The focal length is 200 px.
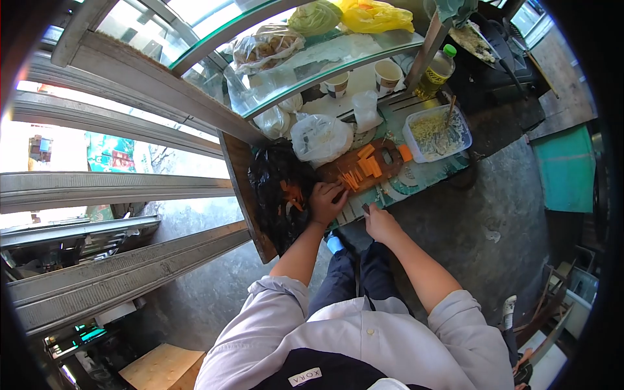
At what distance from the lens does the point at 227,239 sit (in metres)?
0.358

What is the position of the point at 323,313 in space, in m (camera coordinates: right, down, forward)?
(0.052, 0.296, 0.465)

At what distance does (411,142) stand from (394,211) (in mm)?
899

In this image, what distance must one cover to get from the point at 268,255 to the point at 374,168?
0.350 meters

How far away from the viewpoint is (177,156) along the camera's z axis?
164.9cm

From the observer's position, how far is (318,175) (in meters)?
0.549

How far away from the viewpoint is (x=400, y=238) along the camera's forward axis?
1.310 ft

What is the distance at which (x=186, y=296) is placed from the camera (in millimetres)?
1589

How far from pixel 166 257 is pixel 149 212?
6.701 ft

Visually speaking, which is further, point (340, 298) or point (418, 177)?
point (340, 298)

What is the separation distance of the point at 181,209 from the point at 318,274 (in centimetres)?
130.7

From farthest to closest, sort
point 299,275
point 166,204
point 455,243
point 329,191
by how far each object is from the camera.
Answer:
point 166,204
point 455,243
point 329,191
point 299,275

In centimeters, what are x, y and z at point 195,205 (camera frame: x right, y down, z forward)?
(-92.6, 4.2, 153.3)

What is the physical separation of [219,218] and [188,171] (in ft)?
2.268

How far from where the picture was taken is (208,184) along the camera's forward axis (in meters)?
0.396

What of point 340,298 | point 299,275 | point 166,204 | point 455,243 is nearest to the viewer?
point 299,275

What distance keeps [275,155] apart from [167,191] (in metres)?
0.243

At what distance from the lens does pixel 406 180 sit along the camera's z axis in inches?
20.27

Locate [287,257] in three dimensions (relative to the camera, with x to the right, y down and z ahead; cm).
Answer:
(-3.6, 12.6, 43.1)

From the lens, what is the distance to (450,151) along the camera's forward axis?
474mm

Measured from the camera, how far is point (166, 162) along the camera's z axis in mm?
1681

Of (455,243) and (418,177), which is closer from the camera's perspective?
(418,177)

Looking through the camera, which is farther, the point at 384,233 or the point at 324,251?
the point at 324,251
